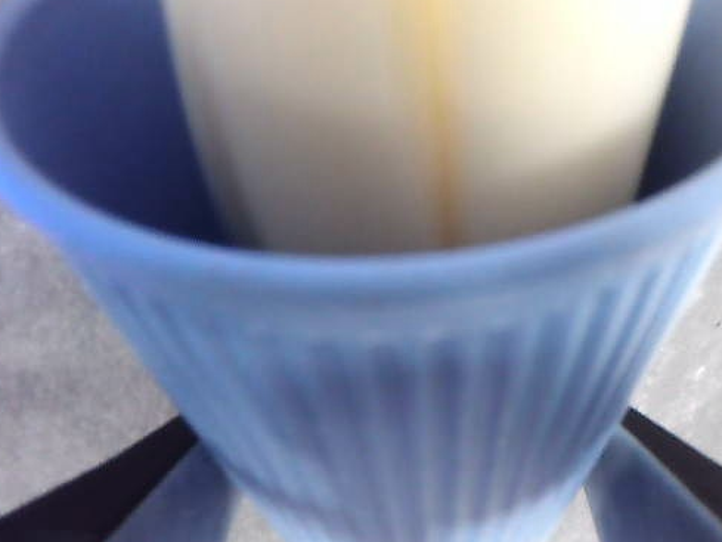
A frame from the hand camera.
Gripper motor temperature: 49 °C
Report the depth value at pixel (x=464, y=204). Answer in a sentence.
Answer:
The camera is separated from pixel (x=464, y=204) by 9.8 centimeters.
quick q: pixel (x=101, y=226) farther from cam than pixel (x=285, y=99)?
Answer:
No.
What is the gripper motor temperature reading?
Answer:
49 °C
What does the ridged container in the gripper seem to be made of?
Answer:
Probably plastic
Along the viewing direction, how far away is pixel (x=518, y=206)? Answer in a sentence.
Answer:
From the lens, pixel (x=518, y=206) is about 9.6 centimeters away.
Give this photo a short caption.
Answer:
Blurry close-up of a blue ribbed cup with a pale object inside
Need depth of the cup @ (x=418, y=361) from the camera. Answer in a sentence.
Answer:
By my estimate, the cup @ (x=418, y=361) is 6.2 centimeters from the camera.
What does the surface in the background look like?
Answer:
A mottled grey surface
